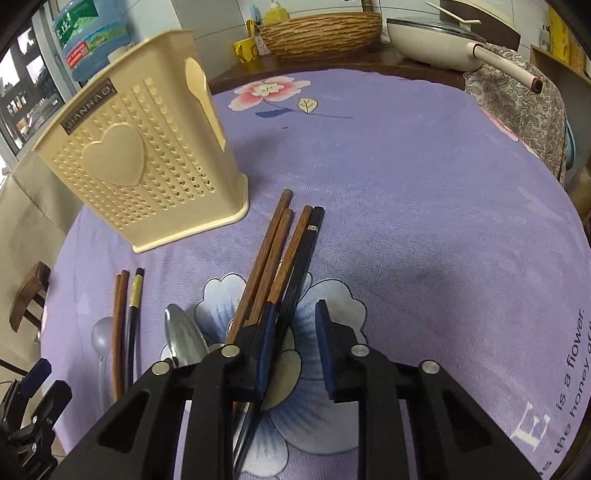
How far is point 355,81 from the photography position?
1.079 feet

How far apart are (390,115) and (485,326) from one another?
248mm

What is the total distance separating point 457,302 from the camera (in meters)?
0.110

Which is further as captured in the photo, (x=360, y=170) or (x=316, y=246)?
(x=360, y=170)

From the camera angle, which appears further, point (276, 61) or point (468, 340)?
point (276, 61)

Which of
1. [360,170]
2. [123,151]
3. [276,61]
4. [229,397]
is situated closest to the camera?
[229,397]

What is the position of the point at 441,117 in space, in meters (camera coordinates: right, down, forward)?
(0.177, -0.152, 0.216)

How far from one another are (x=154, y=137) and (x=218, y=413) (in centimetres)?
14.6

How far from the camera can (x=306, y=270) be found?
0.149 meters

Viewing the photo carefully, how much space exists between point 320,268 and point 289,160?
4.91 inches

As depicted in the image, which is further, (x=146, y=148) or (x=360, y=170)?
(x=360, y=170)

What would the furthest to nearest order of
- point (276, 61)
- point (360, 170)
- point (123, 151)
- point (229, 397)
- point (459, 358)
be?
point (276, 61)
point (360, 170)
point (123, 151)
point (459, 358)
point (229, 397)

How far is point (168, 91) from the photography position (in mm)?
95

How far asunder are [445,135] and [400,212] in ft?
0.432

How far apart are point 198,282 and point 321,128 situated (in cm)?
20.7

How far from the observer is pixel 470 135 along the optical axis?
0.185m

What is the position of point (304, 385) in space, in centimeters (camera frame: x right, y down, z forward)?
(0.5, 7.9, 10.9)

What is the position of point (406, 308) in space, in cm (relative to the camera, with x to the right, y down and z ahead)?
(6.4, 3.9, 11.8)

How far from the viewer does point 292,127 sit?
26.2 cm

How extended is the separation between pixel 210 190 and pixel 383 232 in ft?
0.420

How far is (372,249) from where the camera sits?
0.481 feet

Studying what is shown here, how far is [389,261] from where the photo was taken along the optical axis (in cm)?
13.8

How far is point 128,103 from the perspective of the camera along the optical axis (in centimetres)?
9.1
